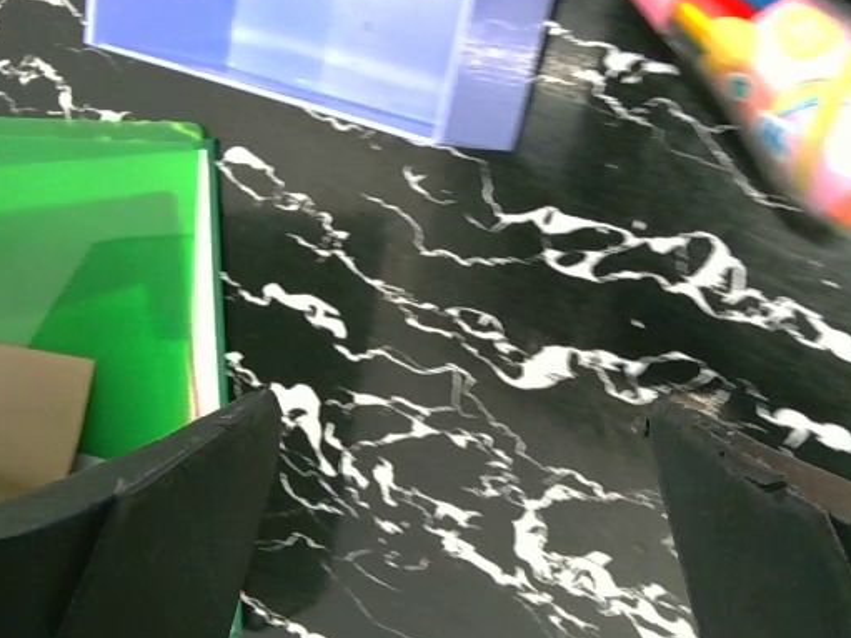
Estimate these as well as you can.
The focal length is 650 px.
Q1. How far should the hand move laterally to line up with the green folder seen at (80,244)? A rough figure will do.
A1. left: 23 cm

Q2. Exercise: find the lateral displacement from the fingertips to the purple-blue bin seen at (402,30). A rough figure will do.
A2. left: 3 cm

Q3. Moving forward 28 cm along where it's aimed, does the hand stay short of the green folder seen at (80,244)? (yes/no)
A3. no

Q4. Please say distance from gripper finger tip until the pink-capped marker seen at (840,122). A rough figure will do.
A4. 14 cm

Q5. Forward distance along the gripper's axis, fingertips to the purple-blue bin? A rough figure will do.
A5. 20 cm

